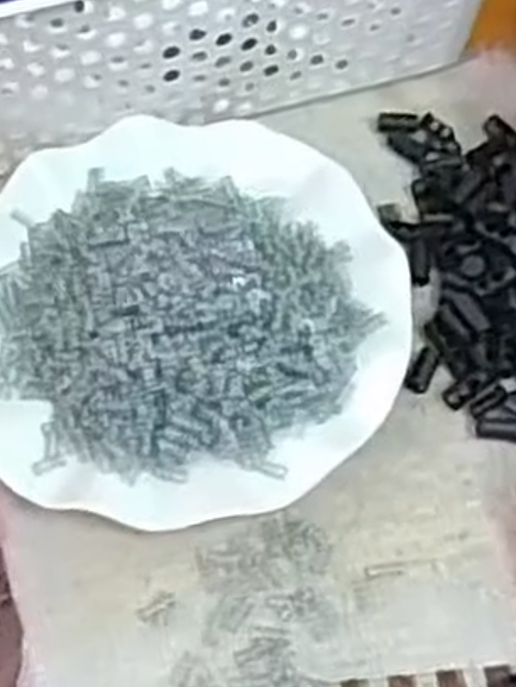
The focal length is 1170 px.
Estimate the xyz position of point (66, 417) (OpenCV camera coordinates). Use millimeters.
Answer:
(-74, 28, 448)

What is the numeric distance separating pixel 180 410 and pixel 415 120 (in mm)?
185

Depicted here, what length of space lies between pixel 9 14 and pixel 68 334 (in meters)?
0.124

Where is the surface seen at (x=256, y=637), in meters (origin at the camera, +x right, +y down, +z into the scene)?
(-0.001, 0.105, 0.424)

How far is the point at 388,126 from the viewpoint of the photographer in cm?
53.5

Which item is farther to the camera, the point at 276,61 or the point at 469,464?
the point at 276,61

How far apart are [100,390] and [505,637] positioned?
0.172 m

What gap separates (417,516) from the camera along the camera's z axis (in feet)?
1.473

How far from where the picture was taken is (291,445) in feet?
1.454

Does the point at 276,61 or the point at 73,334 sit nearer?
the point at 73,334

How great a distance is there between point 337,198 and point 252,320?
8.4 centimetres

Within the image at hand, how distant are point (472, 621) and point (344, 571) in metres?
0.049

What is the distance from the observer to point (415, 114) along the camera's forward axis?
54.8 centimetres

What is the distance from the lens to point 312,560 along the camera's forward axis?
438mm

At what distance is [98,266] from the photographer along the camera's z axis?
0.454 meters

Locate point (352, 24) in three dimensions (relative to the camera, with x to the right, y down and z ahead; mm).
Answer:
(40, -137, 504)

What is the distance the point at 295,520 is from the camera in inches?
17.43

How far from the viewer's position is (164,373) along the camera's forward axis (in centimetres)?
43.8

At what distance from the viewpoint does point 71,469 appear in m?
0.433

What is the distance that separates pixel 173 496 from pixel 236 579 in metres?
0.038
